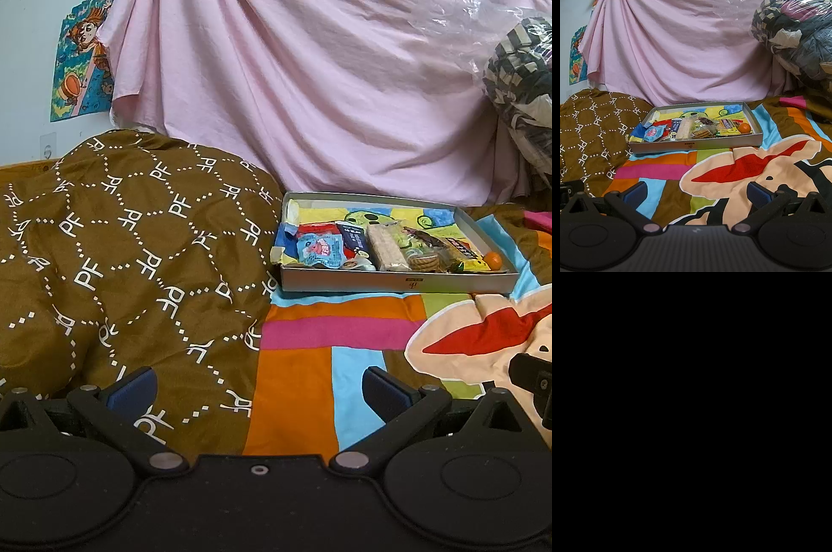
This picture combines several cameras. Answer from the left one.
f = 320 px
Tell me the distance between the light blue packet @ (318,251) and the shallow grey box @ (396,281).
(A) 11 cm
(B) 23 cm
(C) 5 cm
(A)
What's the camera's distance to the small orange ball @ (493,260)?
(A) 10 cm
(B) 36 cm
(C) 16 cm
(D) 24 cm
(B)
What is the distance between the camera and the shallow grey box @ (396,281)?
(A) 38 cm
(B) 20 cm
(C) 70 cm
(A)
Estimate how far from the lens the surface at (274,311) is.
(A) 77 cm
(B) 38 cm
(B)
